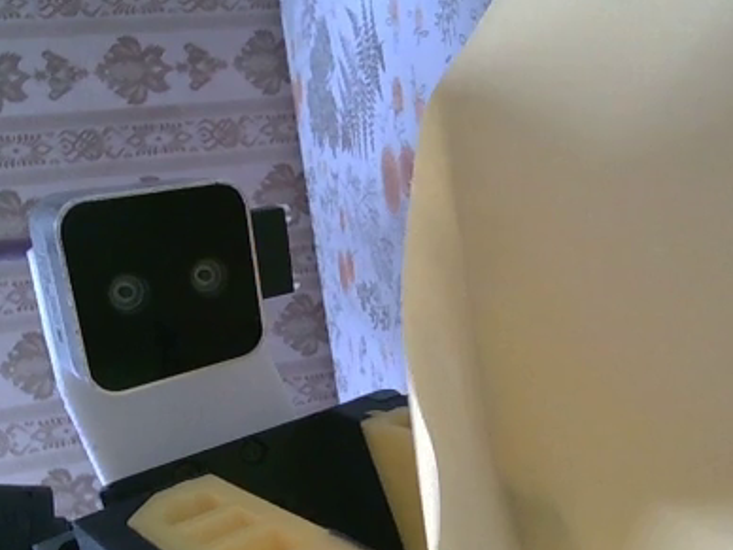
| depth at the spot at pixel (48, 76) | 31 in. |
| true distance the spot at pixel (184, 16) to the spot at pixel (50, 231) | 28 in. |
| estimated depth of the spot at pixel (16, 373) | 30 in. |
